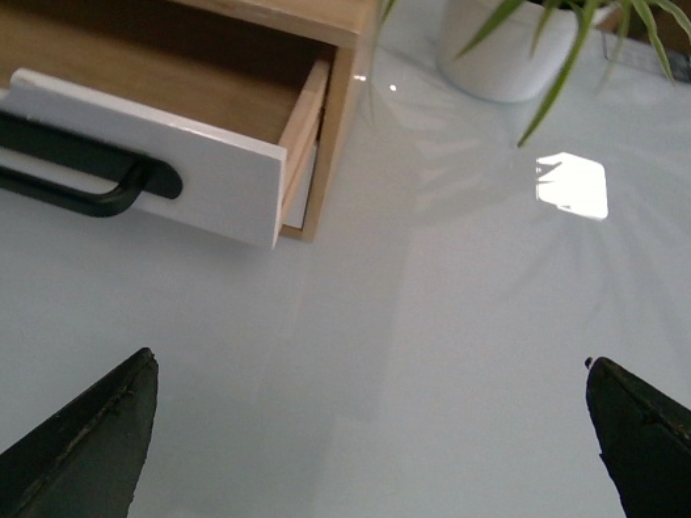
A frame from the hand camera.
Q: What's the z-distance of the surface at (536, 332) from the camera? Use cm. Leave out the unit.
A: 46.1
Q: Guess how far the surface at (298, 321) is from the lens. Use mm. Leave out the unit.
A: 424
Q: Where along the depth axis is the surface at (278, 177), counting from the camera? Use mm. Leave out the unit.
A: 254
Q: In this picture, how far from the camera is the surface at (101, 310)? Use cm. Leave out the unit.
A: 39.7
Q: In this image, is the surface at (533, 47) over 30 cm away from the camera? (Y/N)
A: Y.
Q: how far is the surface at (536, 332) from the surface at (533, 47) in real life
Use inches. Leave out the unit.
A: 10.8
